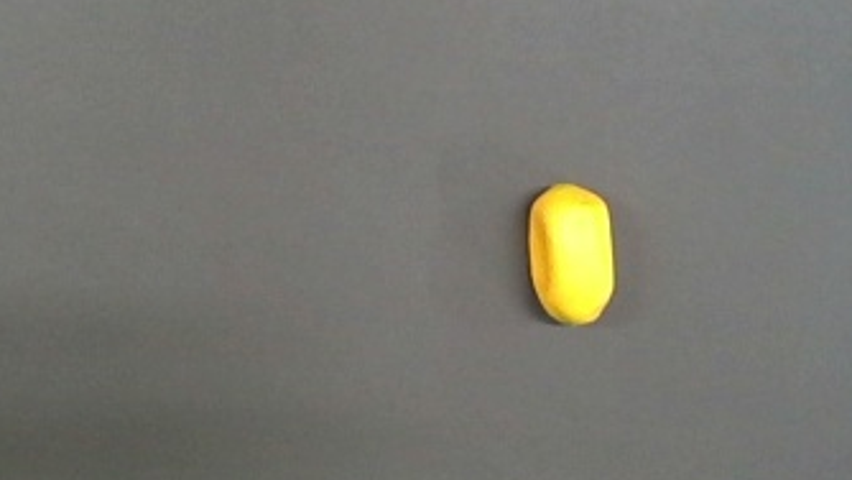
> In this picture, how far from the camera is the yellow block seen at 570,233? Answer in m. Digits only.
0.553
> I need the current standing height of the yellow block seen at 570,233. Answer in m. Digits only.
0.043
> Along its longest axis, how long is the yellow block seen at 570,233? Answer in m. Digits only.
0.079
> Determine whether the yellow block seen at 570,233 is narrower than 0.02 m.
No.
